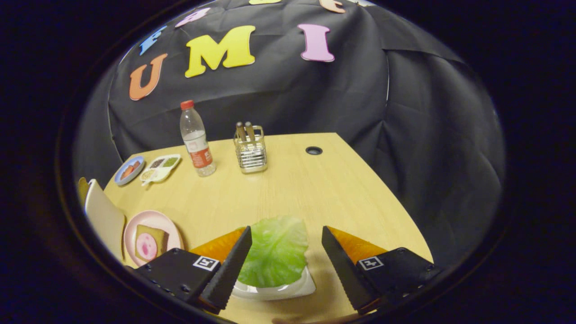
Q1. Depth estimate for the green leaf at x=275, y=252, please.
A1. Roughly 190 mm from the viewpoint.

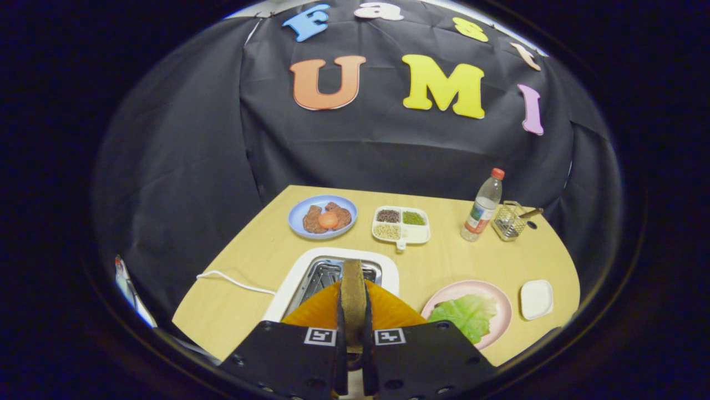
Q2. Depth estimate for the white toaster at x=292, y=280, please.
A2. Roughly 159 mm from the viewpoint.

